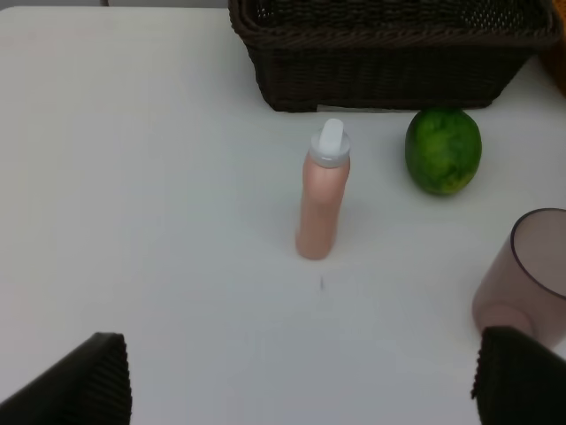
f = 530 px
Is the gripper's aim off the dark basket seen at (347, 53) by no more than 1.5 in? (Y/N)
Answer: N
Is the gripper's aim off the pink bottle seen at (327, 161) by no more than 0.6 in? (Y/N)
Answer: N
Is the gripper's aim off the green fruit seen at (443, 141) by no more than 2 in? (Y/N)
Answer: N
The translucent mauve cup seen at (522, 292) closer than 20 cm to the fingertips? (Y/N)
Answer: N
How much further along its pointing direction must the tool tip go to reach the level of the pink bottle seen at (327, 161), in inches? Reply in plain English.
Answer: Along the tool axis, the pink bottle seen at (327, 161) sits beyond the tool tip by 9.2 in.
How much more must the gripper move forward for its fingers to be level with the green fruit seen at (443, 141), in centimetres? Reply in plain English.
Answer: Counting only the direction the gripper points, the green fruit seen at (443, 141) is ahead of the jaw tips by 33.0 cm.
